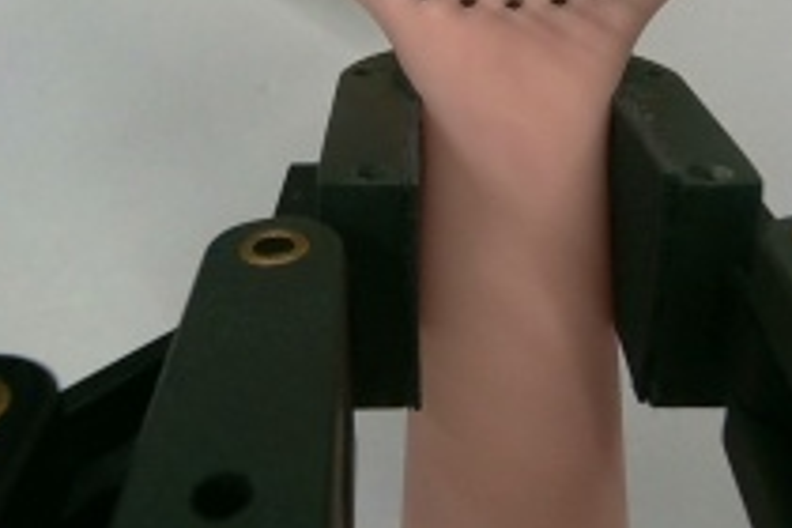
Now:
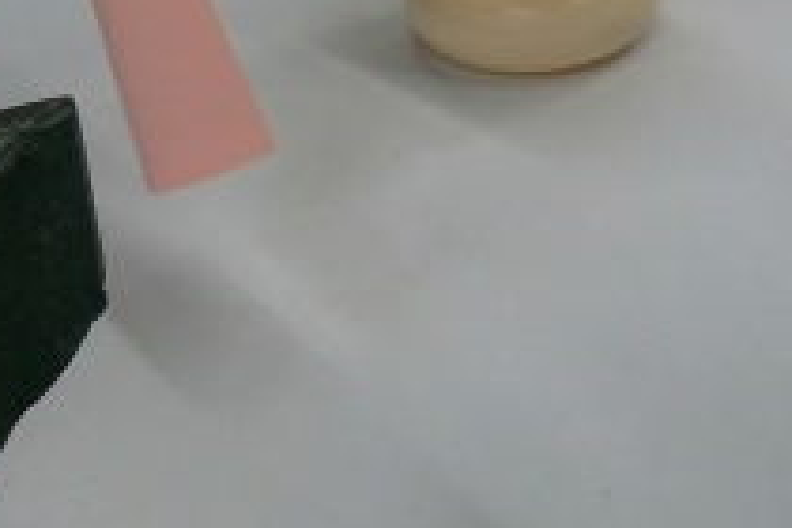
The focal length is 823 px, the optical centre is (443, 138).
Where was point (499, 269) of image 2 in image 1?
hidden
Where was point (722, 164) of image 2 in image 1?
hidden
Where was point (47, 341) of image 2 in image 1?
on the gripper
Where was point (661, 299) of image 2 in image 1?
hidden
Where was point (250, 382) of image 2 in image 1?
hidden
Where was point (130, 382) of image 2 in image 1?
out of view
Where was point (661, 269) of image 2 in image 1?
hidden
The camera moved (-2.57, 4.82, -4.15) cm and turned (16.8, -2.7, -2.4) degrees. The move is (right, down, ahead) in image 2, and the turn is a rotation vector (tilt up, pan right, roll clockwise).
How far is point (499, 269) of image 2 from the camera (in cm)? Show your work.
In image 1: hidden, so can't triangulate
Depth by eye ≈ 22.4 cm
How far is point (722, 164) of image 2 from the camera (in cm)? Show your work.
In image 1: hidden, so can't triangulate
Depth by eye ≈ 25.6 cm
